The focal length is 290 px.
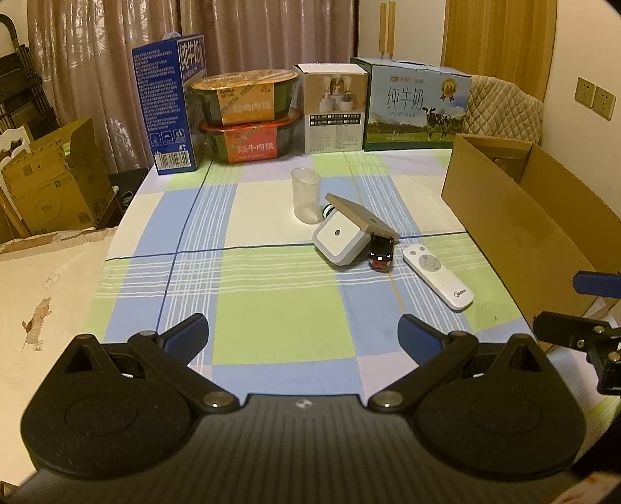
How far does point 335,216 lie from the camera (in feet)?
1.253

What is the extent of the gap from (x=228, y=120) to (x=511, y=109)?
841mm

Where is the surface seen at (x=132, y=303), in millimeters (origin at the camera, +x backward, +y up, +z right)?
(-324, -76, -223)

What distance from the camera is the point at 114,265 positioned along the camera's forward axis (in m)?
0.373

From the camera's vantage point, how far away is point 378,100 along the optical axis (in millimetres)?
537

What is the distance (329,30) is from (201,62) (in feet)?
3.394

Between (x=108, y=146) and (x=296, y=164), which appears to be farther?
(x=108, y=146)

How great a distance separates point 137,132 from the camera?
4.548 feet

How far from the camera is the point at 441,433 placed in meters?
0.045

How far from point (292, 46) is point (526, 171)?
1.253 m

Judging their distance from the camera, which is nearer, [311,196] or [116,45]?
[311,196]

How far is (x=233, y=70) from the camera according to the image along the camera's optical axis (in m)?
1.272

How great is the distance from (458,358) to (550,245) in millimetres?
287

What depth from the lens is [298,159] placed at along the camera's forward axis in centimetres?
58.9

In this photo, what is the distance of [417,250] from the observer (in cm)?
37.5

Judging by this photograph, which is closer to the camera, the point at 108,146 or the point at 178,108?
the point at 178,108

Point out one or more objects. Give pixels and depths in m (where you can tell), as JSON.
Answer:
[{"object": "open cardboard box", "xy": [516, 217], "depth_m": 0.295}, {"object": "blue milk carton", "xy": [167, 105], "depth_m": 0.454}, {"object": "clear plastic cup", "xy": [306, 195]}, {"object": "green milk case", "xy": [415, 105], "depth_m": 0.554}, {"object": "white product box", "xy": [336, 109], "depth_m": 0.543}, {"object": "tan flat board", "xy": [361, 215], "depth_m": 0.374}]

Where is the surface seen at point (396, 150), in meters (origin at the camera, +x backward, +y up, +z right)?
(-0.627, 0.222, 0.215)
